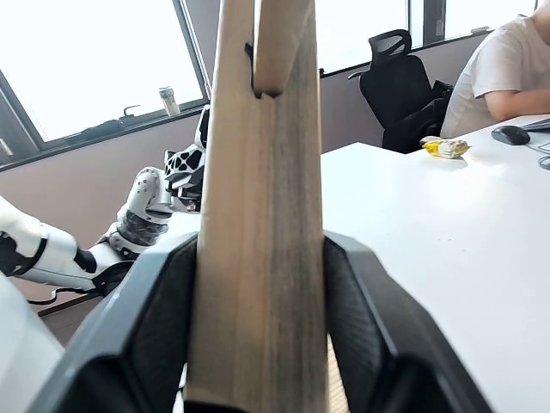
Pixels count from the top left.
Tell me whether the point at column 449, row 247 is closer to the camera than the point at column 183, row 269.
no
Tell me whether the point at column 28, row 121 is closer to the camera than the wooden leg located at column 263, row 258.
no
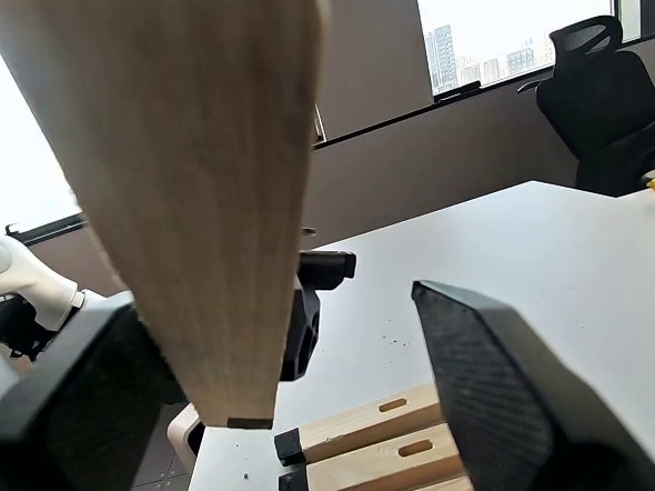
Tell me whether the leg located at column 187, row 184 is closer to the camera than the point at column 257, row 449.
yes
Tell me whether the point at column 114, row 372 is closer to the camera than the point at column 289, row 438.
yes
